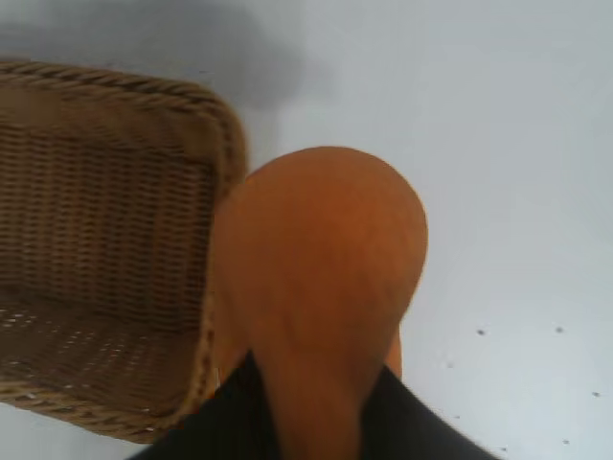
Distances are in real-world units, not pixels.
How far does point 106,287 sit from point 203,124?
6.16 inches

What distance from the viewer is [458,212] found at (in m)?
0.323

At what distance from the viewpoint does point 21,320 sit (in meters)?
0.338

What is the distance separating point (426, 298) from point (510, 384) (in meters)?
0.076

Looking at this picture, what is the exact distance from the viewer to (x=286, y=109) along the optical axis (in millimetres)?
334

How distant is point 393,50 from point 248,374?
284 mm

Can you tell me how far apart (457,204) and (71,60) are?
0.924 feet

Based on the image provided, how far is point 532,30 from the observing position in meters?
0.315

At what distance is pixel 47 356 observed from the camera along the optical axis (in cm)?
31.1

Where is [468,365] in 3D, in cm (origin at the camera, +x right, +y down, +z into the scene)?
(10.4, 9.6, 32.4)

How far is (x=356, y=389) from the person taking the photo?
0.274ft

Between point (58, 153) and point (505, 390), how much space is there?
34.6 cm

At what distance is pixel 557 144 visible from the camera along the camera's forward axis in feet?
1.031

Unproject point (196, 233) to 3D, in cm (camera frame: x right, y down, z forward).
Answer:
(-7.8, 1.0, 34.1)

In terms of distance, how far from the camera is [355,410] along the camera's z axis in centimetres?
7.7

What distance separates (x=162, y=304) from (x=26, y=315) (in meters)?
0.092

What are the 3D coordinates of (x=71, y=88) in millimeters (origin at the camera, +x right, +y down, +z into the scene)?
(-131, -72, 272)

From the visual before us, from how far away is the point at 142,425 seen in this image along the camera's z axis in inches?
10.83
